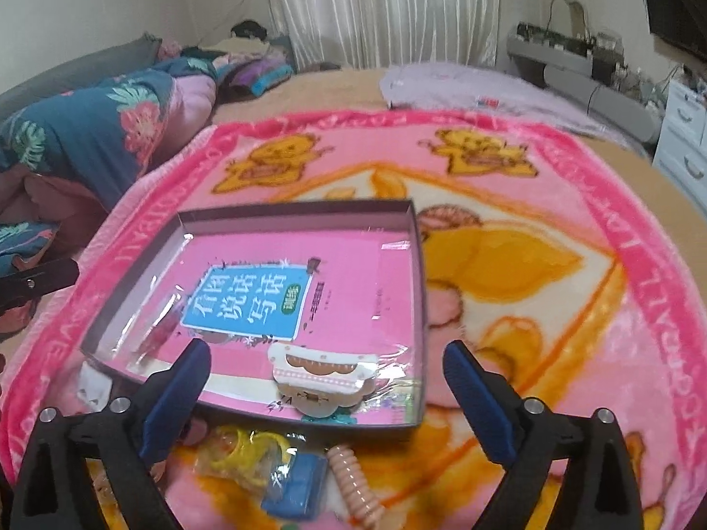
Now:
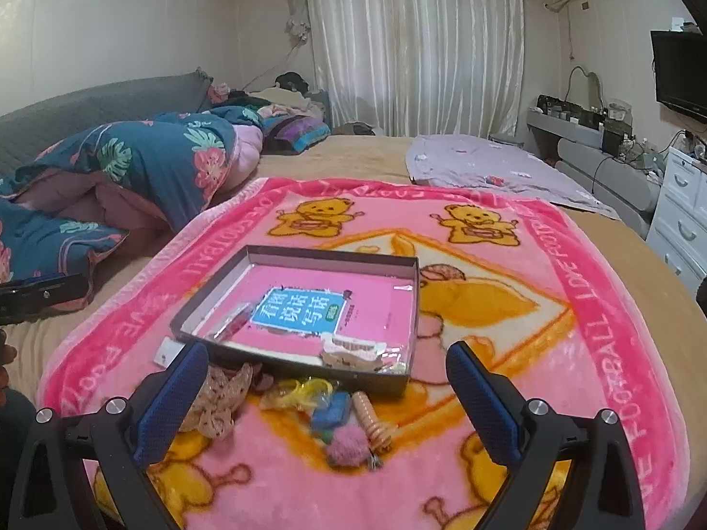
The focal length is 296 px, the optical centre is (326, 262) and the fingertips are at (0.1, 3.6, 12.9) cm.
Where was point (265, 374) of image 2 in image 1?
[195, 419]
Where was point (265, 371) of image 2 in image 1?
[195, 415]
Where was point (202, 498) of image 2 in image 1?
out of view
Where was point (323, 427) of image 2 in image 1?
[283, 517]
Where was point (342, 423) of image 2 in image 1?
[310, 516]
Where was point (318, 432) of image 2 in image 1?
[277, 520]
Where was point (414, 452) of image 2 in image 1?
out of view
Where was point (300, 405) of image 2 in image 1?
[244, 480]
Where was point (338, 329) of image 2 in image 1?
[300, 327]
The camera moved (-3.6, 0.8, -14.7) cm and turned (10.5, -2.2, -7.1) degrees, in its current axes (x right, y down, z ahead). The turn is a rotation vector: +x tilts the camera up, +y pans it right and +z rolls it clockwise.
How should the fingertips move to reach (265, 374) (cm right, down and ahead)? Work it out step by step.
Match in image 1: (195, 419)
Lens distortion: too large to triangulate
Depth by eye ≈ 30.6 cm
Right of the camera ≈ -6.7 cm
Down from the camera ≈ 12.4 cm
Offset = (right, down, depth) - fingertips = (-6.7, 12.4, 30.6) - (0.1, 3.6, 12.9) = (-6.8, 8.8, 17.7) cm
Is that point where the fingertips would close? no
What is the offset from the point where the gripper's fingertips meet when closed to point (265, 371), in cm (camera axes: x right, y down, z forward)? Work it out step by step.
Match in image 1: (195, 415)
Lens distortion: too large to triangulate
Depth by eye ≈ 30.6 cm
Right of the camera ≈ -6.7 cm
Down from the camera ≈ 12.1 cm
Offset = (right, down, depth) - fingertips = (-6.7, 12.1, 30.6) - (0.1, 3.6, 12.9) = (-6.8, 8.5, 17.7) cm
Is that point where the fingertips would close? no
